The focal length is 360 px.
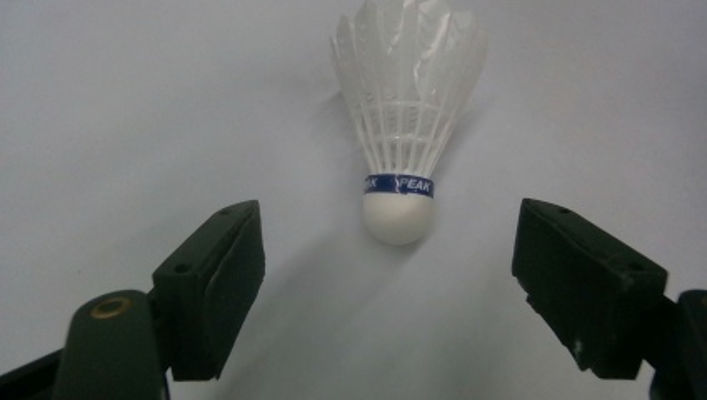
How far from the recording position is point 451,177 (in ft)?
0.524

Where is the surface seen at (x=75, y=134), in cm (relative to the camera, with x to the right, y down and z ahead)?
(-10.9, -2.6, 14.0)

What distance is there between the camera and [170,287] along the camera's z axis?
0.209 ft

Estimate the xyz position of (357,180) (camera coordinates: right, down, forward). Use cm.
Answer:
(0.2, -0.8, 15.1)

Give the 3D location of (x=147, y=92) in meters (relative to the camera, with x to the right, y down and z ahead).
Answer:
(-0.088, -0.046, 0.154)

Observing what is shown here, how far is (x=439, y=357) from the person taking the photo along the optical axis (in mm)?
126

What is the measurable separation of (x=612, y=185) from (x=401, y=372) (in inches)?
5.36

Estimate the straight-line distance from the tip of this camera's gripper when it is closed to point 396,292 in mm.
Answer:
36

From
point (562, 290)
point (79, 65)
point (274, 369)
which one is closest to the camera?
point (562, 290)

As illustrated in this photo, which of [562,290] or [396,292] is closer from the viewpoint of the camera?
[562,290]

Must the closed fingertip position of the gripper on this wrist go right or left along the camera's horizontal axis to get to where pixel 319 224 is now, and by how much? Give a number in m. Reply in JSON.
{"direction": "left", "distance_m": 0.023}

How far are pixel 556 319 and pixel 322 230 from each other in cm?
8.4

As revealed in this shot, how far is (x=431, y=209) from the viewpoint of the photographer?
5.03 inches

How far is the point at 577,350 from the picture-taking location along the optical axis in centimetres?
7.4

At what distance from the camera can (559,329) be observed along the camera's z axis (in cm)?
8.0

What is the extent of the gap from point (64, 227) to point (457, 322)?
144mm

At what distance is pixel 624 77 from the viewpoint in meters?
0.208

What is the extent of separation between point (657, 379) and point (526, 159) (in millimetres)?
121

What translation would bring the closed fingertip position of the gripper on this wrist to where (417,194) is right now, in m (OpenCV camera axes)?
(0.012, -0.008, 0.011)

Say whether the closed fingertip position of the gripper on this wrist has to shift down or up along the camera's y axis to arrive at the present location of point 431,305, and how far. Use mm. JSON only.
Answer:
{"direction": "down", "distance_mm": 33}

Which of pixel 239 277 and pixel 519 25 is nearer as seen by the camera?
pixel 239 277

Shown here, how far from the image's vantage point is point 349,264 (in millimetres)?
136

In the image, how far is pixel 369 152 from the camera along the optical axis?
0.429 feet

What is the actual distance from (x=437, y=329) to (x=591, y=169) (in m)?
0.114

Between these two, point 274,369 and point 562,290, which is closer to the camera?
point 562,290

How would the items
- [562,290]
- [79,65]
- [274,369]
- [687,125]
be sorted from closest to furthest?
1. [562,290]
2. [274,369]
3. [79,65]
4. [687,125]
